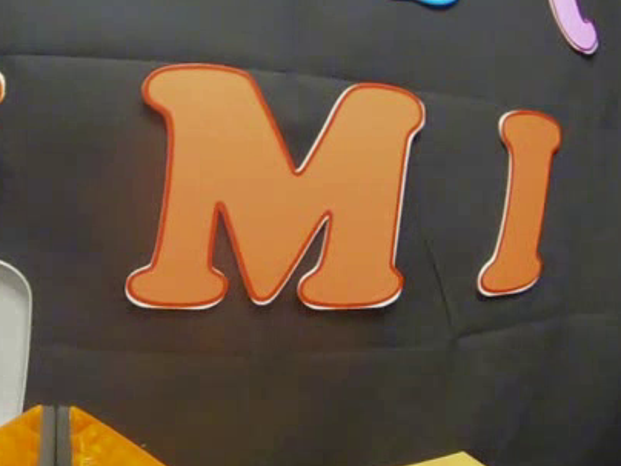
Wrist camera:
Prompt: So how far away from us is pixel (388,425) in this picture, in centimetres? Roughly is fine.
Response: 77

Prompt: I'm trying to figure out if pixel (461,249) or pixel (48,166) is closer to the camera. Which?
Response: pixel (48,166)

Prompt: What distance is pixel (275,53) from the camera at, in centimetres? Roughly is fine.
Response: 61

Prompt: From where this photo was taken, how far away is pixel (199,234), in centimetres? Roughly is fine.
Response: 60

